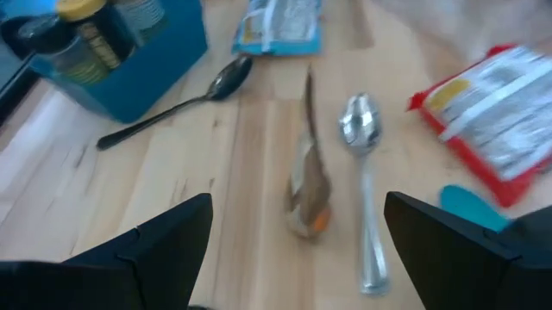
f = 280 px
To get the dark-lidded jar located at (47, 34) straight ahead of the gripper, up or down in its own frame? up
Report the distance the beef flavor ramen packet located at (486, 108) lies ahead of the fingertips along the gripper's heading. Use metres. 0.133 m
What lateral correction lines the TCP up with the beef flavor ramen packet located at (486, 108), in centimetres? 16.2 cm to the right
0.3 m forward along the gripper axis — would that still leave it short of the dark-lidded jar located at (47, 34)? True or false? false
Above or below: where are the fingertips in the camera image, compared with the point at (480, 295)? above
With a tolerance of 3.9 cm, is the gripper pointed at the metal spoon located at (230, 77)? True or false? false
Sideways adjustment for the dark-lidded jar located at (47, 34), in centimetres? 23.9 cm to the left
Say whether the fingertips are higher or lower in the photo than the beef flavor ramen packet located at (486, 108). lower
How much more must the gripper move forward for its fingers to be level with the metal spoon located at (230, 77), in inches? 9.3 in
